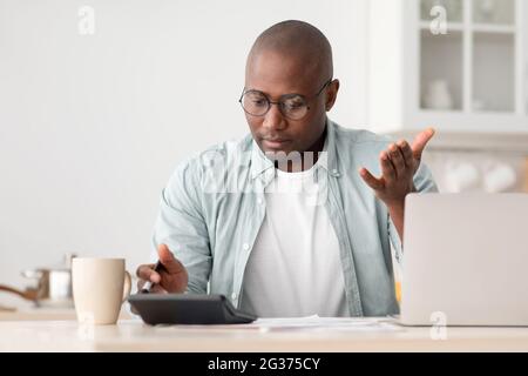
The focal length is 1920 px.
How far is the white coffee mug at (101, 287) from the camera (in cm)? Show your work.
Edge pixels: (101, 257), (101, 325)
Physical size ≈ 10.7 cm
Size in the image = 325 - 257 = 68 px
Distance = focal length · physical size / size in the image = 1920 · 10.7 / 68 = 302.1 cm
